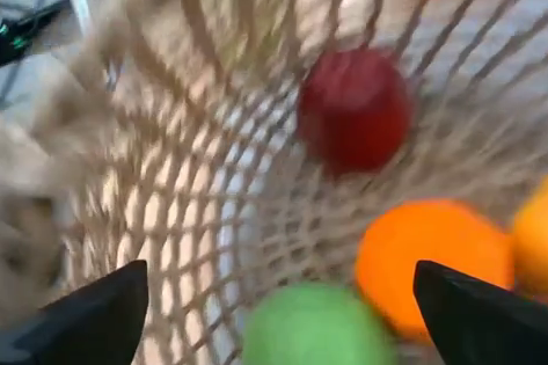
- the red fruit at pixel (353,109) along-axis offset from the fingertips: 12.4 cm
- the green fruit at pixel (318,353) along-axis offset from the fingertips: 4.2 cm
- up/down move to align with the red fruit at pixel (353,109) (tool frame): Up: 3.4 cm
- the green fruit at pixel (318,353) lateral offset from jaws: Right: 2.0 cm
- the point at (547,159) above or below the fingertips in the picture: Above
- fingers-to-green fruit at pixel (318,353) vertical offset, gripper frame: Down: 6.7 cm
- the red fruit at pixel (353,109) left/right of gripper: Right
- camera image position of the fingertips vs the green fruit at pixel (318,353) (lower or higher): Higher
